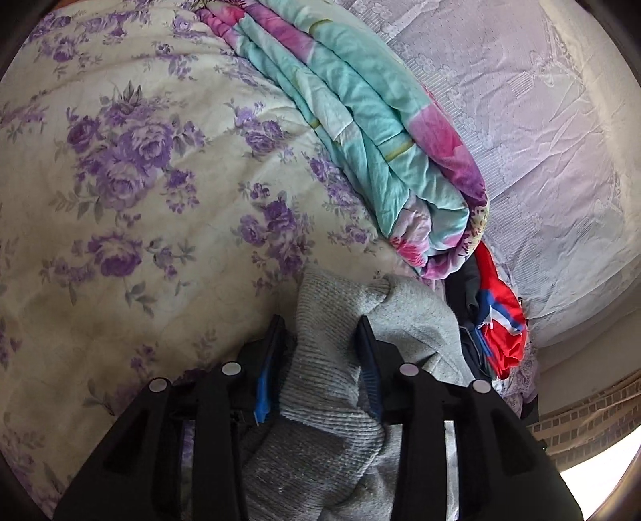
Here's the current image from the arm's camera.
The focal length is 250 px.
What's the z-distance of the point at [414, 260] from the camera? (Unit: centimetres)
The depth is 22.0 cm.
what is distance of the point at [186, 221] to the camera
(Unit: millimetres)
That's 90 mm.
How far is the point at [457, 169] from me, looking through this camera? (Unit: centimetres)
It's roughly 18.1 cm from the lens.
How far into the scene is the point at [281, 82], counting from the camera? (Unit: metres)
Somewhere near 0.174 m.
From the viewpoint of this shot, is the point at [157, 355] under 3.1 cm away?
no
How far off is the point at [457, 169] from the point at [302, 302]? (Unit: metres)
Roughly 0.179 m in a straight line.
